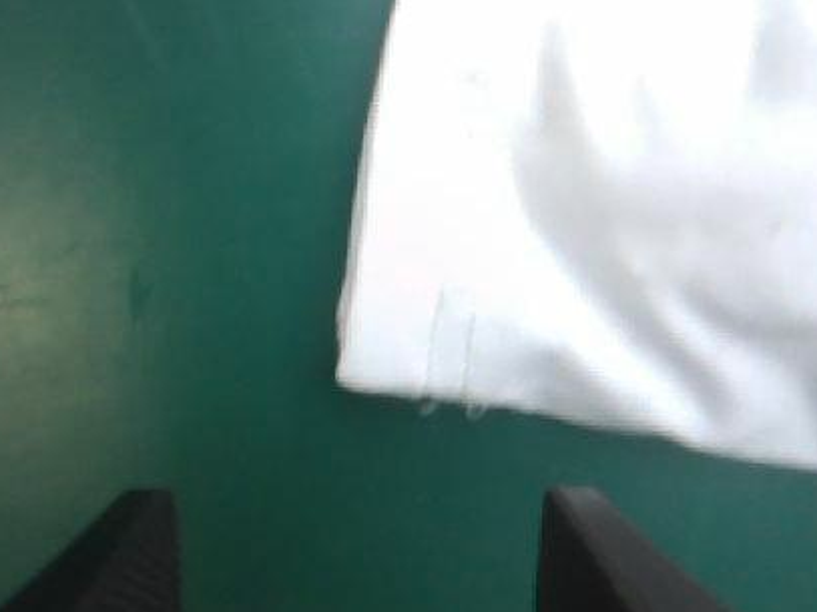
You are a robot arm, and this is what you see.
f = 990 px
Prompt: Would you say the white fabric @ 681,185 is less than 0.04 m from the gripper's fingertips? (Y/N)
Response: N

